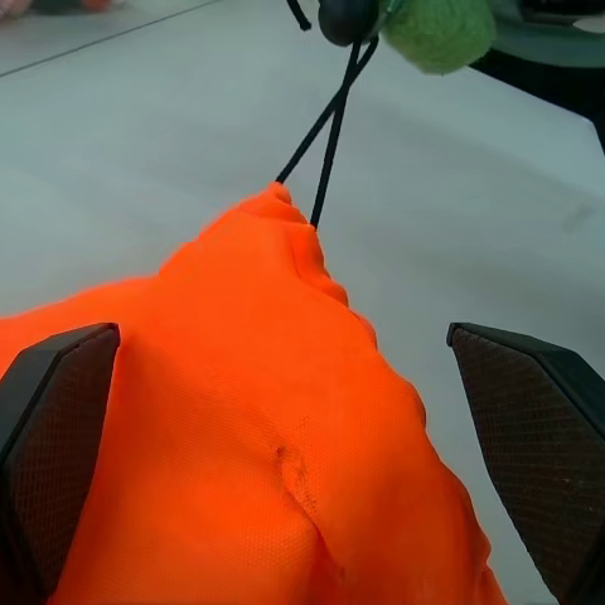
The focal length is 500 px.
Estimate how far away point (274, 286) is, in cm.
10.1
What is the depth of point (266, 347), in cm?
9.7
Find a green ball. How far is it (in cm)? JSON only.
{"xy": [443, 37], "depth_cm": 14.9}
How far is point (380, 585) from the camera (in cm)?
7.3
